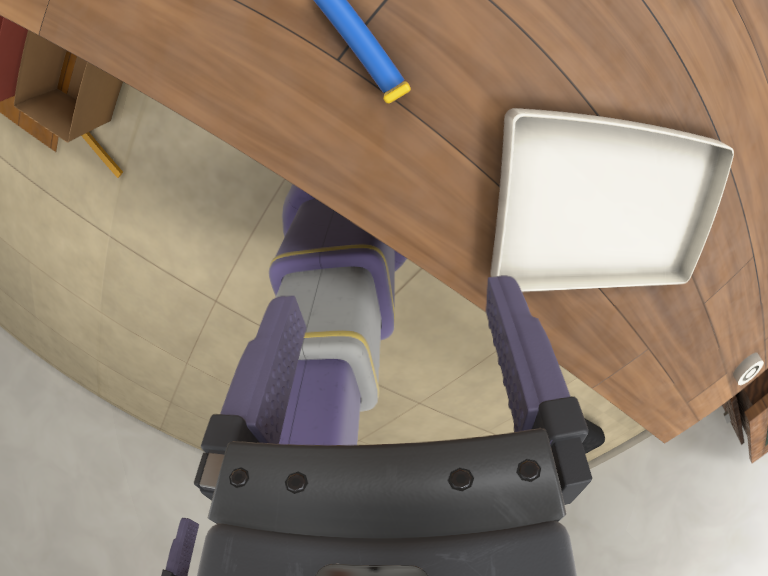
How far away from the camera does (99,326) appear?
1654 mm

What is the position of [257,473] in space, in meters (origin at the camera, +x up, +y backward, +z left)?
(-0.038, -0.064, 0.026)

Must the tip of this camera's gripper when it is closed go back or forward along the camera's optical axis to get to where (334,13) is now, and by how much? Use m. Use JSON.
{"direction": "forward", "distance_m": 0.098}

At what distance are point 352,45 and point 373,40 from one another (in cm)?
1.8

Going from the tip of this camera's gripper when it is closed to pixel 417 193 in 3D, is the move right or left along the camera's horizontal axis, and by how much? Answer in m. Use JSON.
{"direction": "right", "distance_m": 0.031}

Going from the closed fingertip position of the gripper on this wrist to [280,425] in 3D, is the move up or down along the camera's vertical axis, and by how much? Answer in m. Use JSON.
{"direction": "down", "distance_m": 0.036}

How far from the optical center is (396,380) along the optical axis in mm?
1791

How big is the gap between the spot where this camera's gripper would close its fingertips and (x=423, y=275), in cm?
125.2

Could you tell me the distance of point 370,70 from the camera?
0.262 m

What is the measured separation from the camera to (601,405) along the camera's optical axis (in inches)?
78.39

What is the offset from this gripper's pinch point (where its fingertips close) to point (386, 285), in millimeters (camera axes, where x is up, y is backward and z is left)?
(11, -628, -2)

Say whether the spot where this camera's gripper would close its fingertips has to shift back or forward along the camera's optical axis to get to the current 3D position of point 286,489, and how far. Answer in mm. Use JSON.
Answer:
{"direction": "back", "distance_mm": 70}

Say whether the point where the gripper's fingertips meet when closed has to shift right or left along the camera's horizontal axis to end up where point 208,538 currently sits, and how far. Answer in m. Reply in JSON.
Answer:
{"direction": "left", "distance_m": 0.037}

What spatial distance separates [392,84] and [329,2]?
90 millimetres

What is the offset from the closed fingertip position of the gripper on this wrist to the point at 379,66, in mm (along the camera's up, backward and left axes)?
(188, -127, 7)

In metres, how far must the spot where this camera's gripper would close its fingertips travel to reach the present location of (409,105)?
0.241

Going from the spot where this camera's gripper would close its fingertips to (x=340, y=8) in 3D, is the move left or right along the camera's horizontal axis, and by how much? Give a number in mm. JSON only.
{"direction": "left", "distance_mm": 38}

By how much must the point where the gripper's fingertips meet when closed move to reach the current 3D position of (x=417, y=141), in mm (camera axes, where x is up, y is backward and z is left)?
(144, -189, -29)

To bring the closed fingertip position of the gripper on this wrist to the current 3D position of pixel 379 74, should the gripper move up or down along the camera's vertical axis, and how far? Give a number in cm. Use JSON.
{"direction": "up", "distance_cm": 18.3}

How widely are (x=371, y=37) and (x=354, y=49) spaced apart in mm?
18
